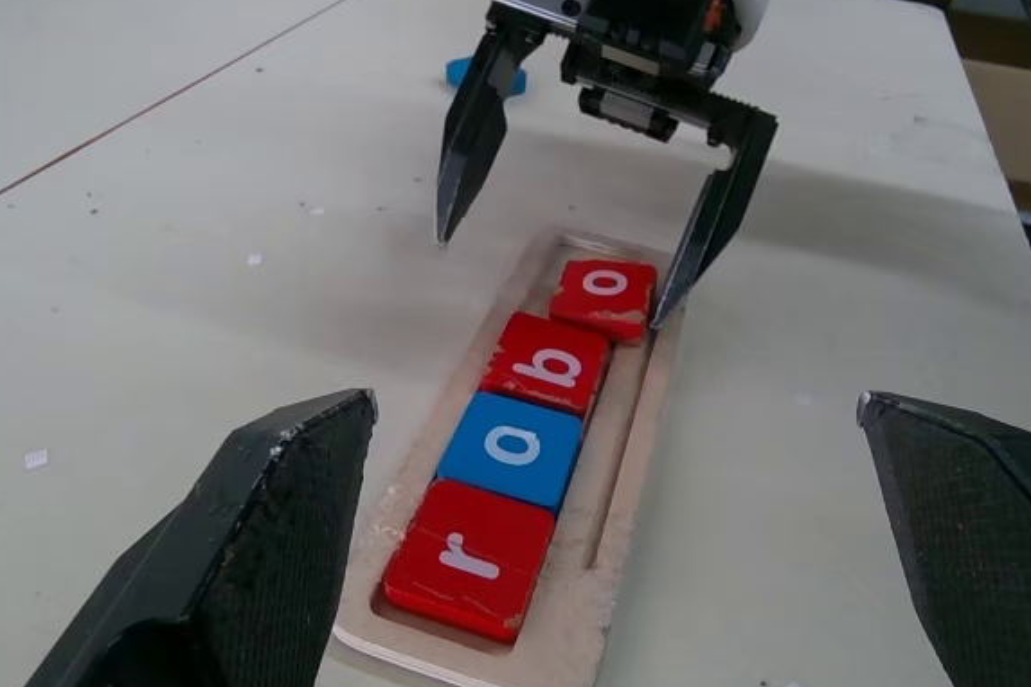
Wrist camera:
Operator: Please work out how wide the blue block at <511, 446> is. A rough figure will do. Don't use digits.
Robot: three centimetres
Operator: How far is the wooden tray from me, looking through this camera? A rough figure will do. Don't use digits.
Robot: fifteen centimetres
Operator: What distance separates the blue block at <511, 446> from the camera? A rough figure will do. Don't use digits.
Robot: eighteen centimetres
